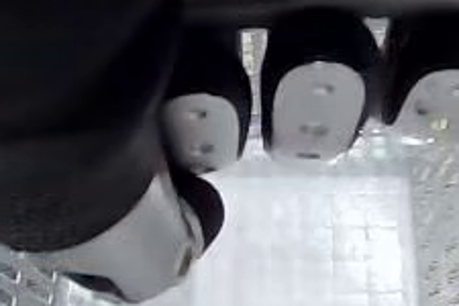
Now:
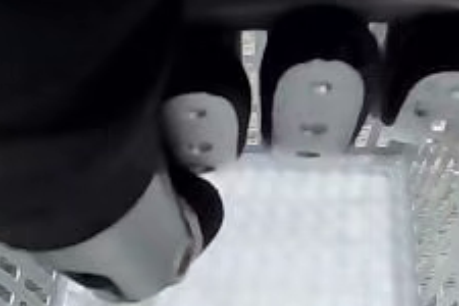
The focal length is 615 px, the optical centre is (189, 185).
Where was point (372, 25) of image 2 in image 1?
on the gripper
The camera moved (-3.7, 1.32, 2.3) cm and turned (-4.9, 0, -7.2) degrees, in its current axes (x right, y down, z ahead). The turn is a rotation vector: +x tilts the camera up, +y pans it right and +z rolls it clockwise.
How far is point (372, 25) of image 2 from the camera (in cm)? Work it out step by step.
Match in image 1: it moves with the camera, so can't triangulate
Depth ≈ 8.1 cm
